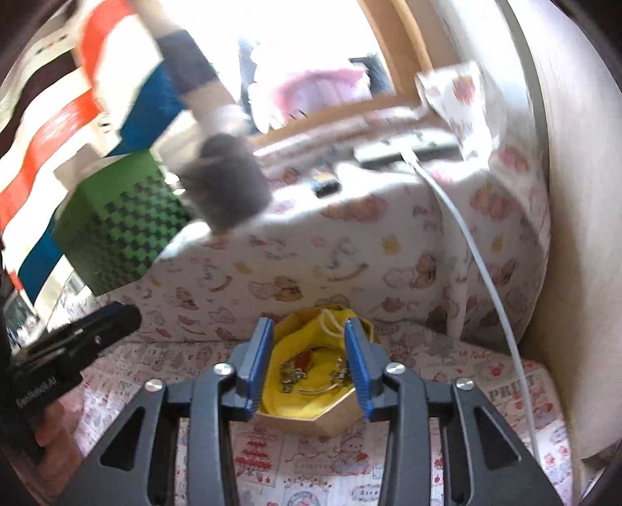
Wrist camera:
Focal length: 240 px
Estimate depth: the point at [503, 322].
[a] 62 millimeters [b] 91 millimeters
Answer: b
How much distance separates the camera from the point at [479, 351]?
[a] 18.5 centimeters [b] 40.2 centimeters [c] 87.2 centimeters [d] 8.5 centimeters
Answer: a
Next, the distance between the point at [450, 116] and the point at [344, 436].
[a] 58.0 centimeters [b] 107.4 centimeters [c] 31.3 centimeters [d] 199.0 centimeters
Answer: c
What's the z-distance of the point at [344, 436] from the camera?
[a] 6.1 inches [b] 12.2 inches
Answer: a
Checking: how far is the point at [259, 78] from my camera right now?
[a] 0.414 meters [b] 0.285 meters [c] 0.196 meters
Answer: b
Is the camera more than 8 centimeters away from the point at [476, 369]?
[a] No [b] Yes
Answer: b
